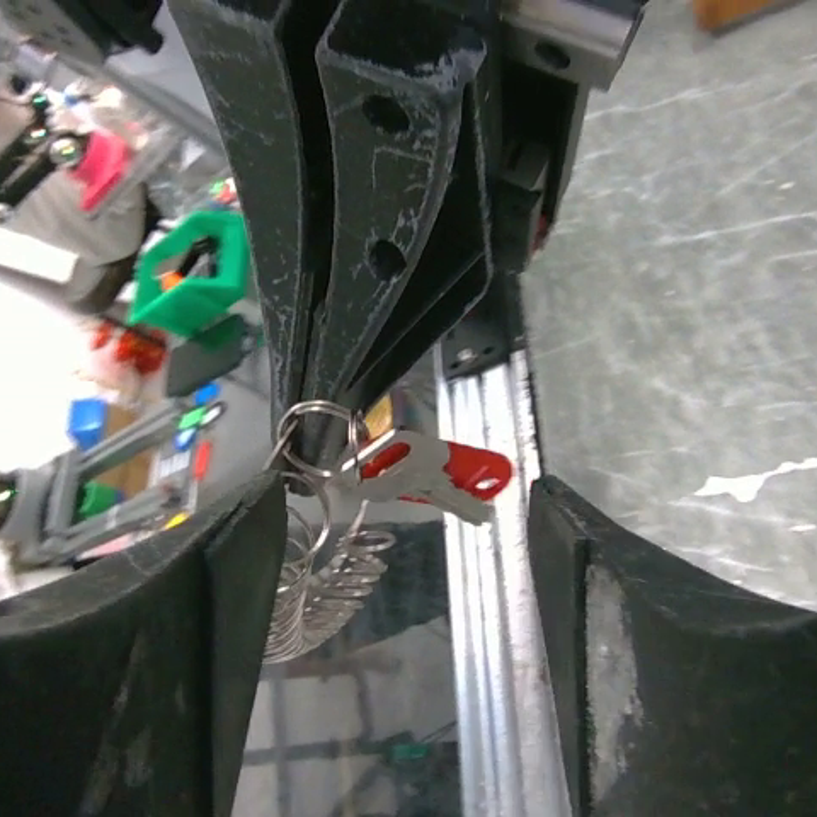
**Estimate how much forward motion is left before the fingertips draw even with the red-headed key at (x=451, y=472). (Unit: centimeters) Number only.**
1.2

**In which direction and by how much should the end effector translate sideways to align with the red-headed key at (x=451, y=472) in centimeters? Number only. Use signs: + is left.**
-0.8

